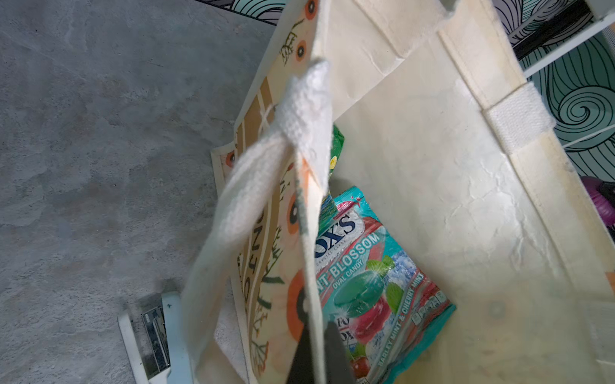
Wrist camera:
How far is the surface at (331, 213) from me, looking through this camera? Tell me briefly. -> The camera sees the surface at (331, 213) at a depth of 292 mm.
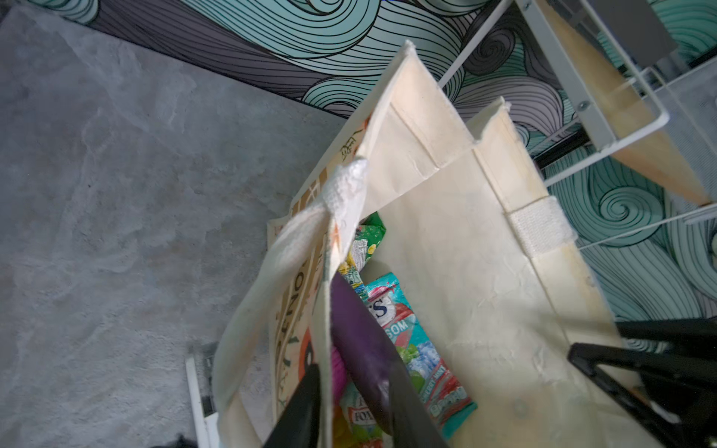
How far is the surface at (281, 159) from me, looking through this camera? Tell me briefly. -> The camera sees the surface at (281, 159) at a depth of 450 mm.
